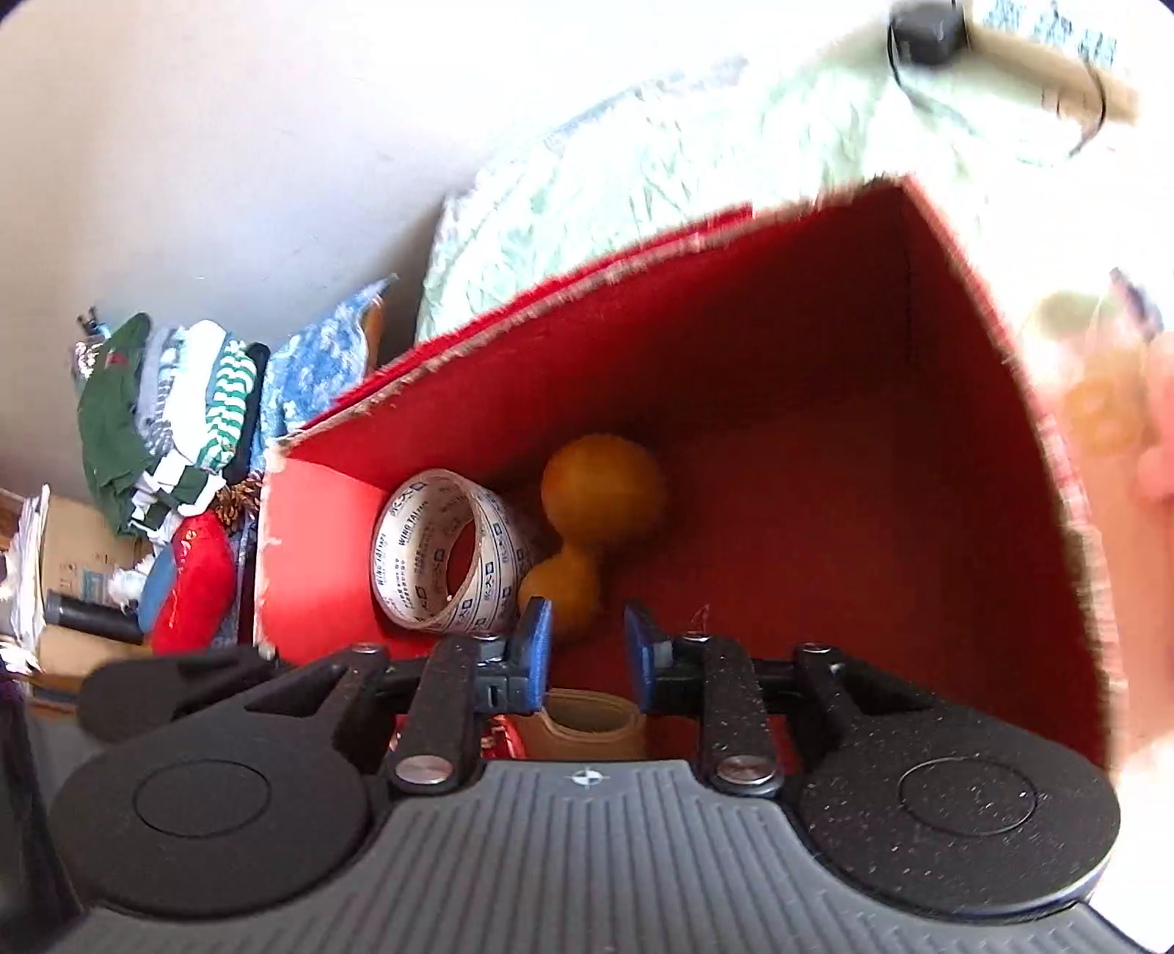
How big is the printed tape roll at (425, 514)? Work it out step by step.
Physical size ≈ 7.6 cm
Edge pixels: (428, 630), (474, 483)
Apparent size = √((474 - 428)² + (630 - 483)²) = 154 px
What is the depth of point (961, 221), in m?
0.23
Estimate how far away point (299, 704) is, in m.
0.07
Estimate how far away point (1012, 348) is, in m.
0.10
